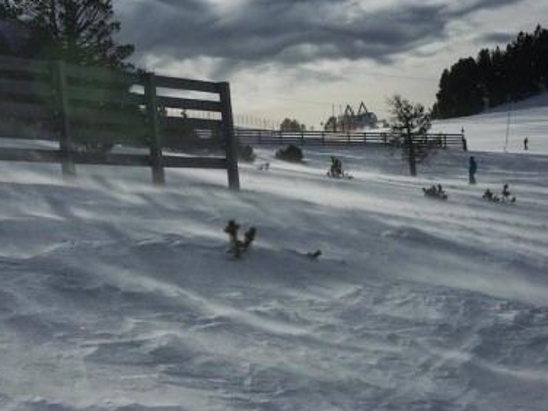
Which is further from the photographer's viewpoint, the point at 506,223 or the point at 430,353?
the point at 506,223

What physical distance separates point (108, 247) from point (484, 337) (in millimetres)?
2985

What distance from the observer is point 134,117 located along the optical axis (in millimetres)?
12952

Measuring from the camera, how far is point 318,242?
8742 millimetres

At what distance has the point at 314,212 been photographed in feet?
36.4

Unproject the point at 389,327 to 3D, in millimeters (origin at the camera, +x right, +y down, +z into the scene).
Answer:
(737, 776, 6086)

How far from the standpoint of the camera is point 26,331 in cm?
507

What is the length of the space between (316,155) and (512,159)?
454 inches

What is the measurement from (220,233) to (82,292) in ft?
9.14

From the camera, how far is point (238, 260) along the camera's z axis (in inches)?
295

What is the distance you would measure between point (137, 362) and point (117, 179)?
26.6ft

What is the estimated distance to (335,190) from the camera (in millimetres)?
17496

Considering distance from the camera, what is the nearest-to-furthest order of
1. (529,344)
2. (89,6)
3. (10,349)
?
(10,349)
(529,344)
(89,6)

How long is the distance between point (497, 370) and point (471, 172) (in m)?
30.4

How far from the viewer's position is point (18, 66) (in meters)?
11.7

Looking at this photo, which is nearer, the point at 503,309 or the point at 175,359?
the point at 175,359

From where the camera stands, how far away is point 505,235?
37.9 ft

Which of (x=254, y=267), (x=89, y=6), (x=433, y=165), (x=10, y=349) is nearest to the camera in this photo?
(x=10, y=349)

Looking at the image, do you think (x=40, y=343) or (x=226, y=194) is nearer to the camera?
(x=40, y=343)

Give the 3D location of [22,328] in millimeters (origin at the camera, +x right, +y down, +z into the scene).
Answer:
(-1359, 666, 5105)

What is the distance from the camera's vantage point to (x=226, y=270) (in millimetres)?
7171

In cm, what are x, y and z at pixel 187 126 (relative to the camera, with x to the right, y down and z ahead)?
(-127, -116, 1389)

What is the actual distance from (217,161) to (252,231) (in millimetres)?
6659
